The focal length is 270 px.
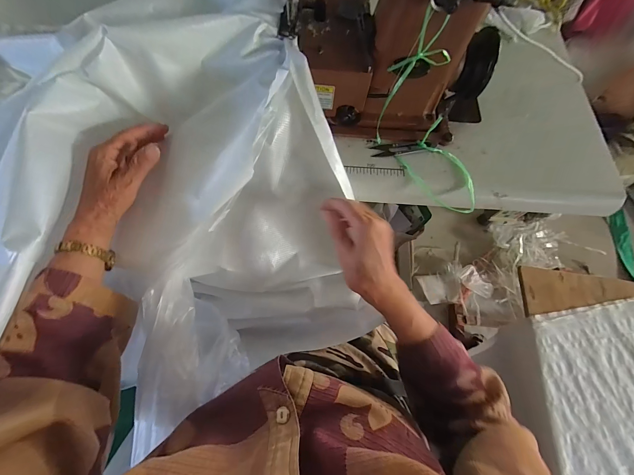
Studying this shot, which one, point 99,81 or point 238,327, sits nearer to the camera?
point 99,81

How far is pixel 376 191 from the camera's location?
0.406 metres

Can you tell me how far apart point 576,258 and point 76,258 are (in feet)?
5.378

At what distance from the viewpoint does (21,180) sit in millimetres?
283

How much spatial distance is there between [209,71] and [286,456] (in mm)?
438

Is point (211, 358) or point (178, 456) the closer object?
point (178, 456)

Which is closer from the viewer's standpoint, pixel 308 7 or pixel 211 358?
pixel 211 358

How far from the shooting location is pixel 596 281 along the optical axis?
611 millimetres

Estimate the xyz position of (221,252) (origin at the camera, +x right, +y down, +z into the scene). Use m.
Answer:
(-0.138, 0.021, 0.398)

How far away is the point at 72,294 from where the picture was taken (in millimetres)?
297

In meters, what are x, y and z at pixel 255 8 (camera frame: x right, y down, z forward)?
(-0.084, -0.313, 0.376)

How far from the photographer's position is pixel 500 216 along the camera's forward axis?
0.582 m

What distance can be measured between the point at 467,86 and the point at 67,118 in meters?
0.536

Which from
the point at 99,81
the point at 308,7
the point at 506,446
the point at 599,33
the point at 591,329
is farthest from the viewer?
the point at 599,33

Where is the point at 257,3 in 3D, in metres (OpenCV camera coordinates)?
(-0.081, -0.319, 0.375)

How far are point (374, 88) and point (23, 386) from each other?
51.2 cm

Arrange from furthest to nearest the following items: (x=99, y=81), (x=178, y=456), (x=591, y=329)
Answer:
1. (x=591, y=329)
2. (x=99, y=81)
3. (x=178, y=456)

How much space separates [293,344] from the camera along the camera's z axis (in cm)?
45.6

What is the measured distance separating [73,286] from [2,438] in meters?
0.139

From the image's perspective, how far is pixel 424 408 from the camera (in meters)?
0.340

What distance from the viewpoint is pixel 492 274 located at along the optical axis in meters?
1.070

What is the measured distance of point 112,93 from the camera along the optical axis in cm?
34.2

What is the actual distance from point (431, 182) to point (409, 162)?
0.046 meters
